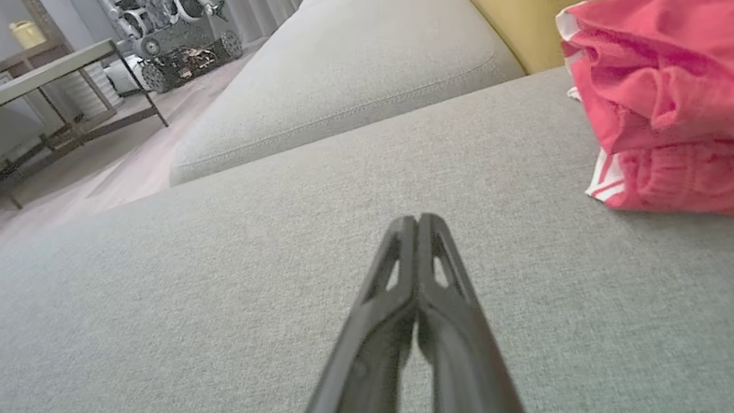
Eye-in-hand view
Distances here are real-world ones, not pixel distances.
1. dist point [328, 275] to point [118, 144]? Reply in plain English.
The estimated distance from point [118, 144] to point [328, 275] is 257.2 centimeters.
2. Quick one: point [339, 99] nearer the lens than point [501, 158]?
No
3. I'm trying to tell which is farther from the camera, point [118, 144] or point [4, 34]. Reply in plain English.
Checking point [118, 144] against point [4, 34], the farther from the camera turns out to be point [4, 34].
